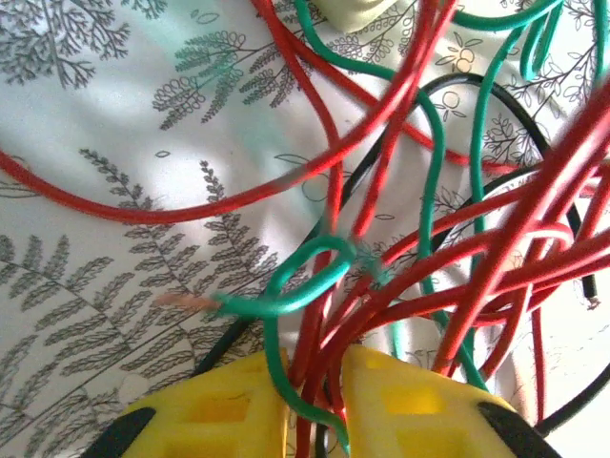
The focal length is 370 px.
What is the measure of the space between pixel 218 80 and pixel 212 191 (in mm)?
30

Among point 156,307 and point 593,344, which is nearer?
point 156,307

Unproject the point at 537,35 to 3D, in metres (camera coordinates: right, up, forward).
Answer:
(0.075, 0.064, 0.121)

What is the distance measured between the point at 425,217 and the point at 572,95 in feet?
0.24

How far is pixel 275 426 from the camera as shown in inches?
2.59

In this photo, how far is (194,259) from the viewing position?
9.3 centimetres

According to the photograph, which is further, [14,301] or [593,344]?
[593,344]

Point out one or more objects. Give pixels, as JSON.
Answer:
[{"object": "green strand", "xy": [276, 382]}]

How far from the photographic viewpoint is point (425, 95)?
108 millimetres

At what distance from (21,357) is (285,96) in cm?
9.0

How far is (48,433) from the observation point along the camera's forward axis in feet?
0.27

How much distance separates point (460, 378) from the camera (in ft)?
0.33

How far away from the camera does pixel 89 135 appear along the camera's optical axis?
3.55 inches

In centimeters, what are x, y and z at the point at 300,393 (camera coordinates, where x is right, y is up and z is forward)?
(-0.2, -3.7, 8.4)

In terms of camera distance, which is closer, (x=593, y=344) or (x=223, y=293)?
(x=223, y=293)

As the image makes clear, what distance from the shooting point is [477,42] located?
119 millimetres

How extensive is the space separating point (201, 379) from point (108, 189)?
5.1 cm

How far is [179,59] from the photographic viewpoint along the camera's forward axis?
3.80 inches
